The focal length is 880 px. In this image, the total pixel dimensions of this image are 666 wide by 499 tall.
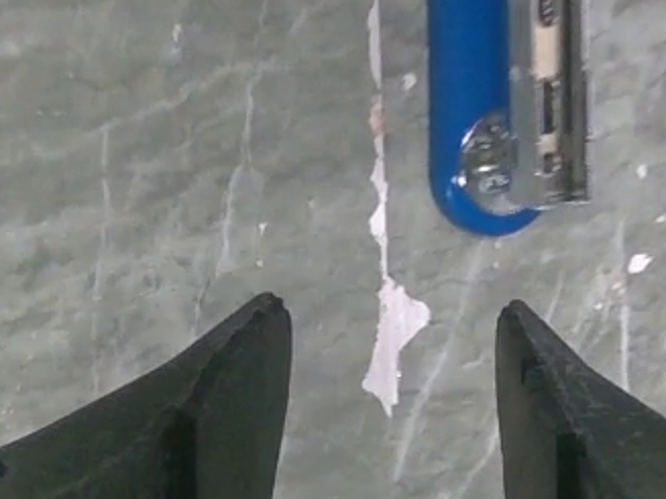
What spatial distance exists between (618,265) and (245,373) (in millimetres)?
177

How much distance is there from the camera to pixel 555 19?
0.193 m

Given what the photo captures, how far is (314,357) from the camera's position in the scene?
0.236 metres

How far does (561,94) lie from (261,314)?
0.103 m

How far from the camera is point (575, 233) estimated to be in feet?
0.829

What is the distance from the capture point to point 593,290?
0.260 m

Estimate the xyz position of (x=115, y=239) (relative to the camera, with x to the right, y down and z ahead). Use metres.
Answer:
(-0.050, -0.003, 0.211)

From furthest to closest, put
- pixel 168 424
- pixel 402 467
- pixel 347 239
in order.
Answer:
pixel 402 467 > pixel 347 239 > pixel 168 424

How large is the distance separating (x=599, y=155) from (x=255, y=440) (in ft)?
0.537

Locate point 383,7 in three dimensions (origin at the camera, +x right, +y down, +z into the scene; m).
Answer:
(0.013, -0.060, 0.216)

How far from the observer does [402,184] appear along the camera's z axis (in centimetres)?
23.1

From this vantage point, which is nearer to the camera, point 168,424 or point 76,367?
point 168,424

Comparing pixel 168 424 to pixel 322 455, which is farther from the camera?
pixel 322 455

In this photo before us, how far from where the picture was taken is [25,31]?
0.193 metres

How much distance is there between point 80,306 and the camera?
0.212 m

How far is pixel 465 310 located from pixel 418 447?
0.042 metres

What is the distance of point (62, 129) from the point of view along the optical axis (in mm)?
201

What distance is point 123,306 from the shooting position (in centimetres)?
21.6

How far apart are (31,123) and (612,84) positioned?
0.503ft

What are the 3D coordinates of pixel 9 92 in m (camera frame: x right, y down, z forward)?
(-0.069, -0.034, 0.195)

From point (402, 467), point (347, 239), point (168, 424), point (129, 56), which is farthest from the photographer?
point (402, 467)

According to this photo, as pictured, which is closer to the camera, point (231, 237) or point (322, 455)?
point (231, 237)

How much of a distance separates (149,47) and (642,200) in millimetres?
149
